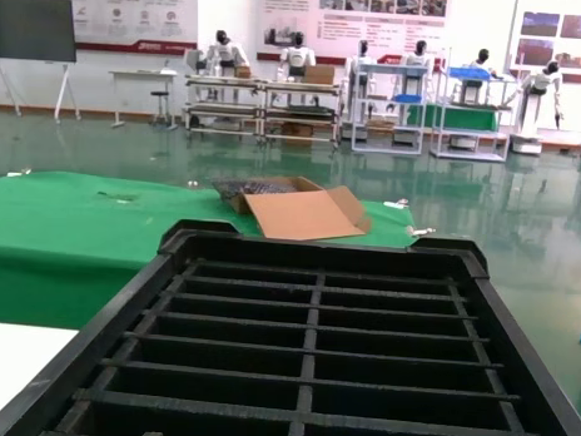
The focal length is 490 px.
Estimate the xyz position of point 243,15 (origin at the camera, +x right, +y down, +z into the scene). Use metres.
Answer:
(-0.617, -2.676, 6.617)

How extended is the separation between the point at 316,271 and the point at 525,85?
6.407m

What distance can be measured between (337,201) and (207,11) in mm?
6170

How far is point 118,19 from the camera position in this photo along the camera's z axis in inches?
272.28

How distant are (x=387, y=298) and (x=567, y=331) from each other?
225.6cm

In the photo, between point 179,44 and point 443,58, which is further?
point 179,44

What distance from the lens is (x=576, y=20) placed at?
5904 millimetres

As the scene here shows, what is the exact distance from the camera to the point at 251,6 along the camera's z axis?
258.87 inches

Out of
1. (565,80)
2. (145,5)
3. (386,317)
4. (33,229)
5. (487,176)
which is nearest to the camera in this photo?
(386,317)

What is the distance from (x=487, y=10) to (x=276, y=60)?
2.751 meters

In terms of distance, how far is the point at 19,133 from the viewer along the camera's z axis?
20.924 ft

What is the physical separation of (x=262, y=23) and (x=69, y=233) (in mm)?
6125

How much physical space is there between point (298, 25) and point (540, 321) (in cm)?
526.3

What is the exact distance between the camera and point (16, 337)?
610 mm

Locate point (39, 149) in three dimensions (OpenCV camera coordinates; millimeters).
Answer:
(-2766, -750, 5521)

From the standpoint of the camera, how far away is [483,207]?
4251 millimetres

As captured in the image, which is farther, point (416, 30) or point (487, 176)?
point (416, 30)

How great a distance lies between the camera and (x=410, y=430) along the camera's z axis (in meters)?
0.299

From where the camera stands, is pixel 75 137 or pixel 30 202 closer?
pixel 30 202

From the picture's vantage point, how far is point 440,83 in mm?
6101

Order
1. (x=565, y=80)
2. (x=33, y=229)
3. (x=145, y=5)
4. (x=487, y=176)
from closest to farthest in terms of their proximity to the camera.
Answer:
(x=33, y=229) → (x=487, y=176) → (x=565, y=80) → (x=145, y=5)

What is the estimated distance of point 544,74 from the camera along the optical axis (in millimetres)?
5950

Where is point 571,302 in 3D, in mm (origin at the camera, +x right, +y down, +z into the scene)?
(1539, 462, 2597)
